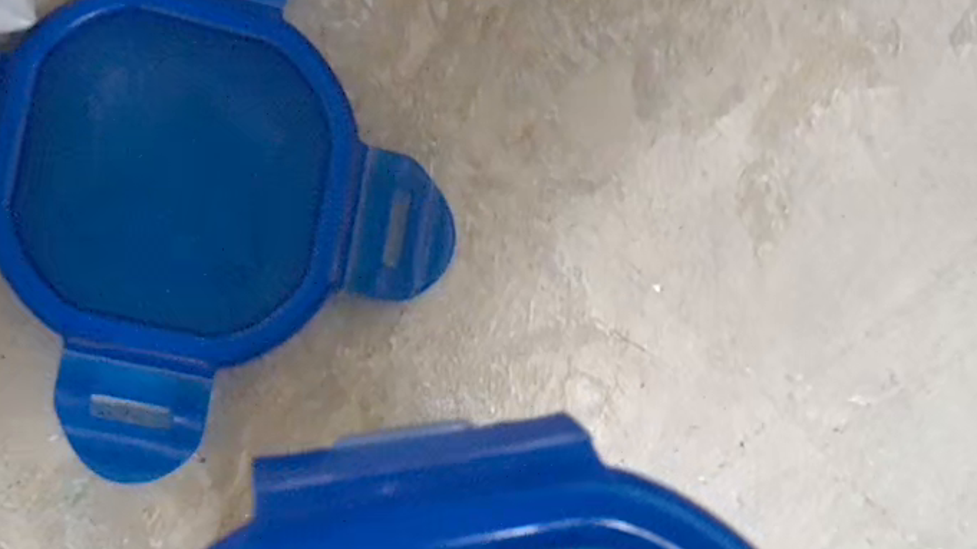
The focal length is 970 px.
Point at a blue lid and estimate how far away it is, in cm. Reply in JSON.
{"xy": [171, 175], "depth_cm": 22.3}
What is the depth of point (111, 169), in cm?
22.0
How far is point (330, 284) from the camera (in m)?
0.227
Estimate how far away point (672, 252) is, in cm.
25.4
